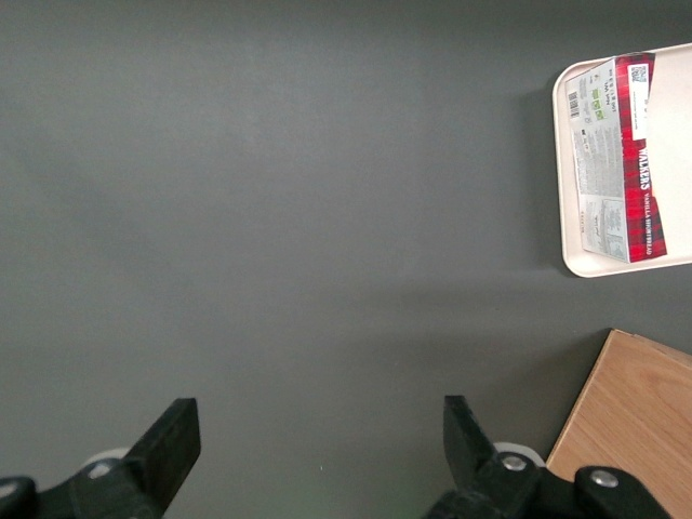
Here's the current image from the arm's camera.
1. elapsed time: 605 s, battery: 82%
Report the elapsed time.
605 s
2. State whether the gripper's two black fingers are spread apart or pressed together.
spread apart
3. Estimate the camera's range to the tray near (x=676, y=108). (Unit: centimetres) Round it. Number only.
52
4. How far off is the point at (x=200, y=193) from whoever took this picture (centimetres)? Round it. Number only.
54
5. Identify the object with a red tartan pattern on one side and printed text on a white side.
It is a Walkers product box.
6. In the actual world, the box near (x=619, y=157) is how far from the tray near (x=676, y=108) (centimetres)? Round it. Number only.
16
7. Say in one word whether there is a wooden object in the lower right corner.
Yes
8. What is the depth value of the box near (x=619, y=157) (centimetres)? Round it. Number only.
44
